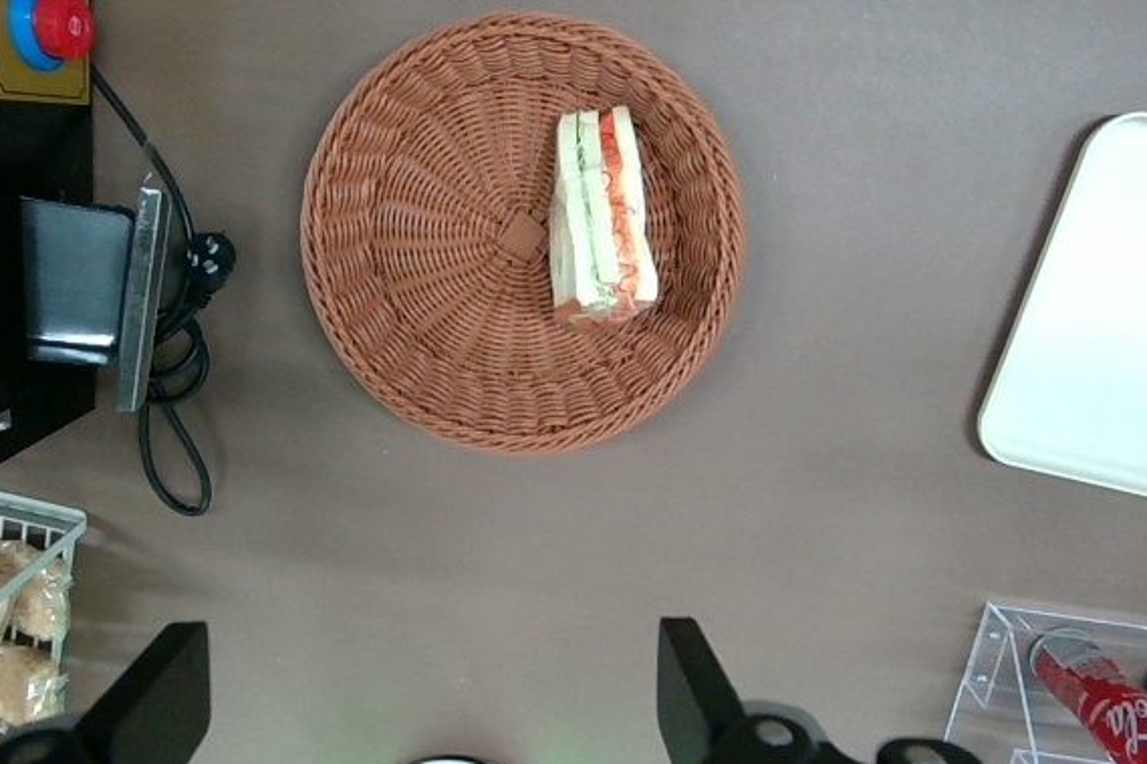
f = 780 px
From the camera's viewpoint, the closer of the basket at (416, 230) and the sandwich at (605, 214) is the sandwich.
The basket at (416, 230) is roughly 29.2 cm across.
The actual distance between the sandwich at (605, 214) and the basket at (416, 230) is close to 15.4 cm.
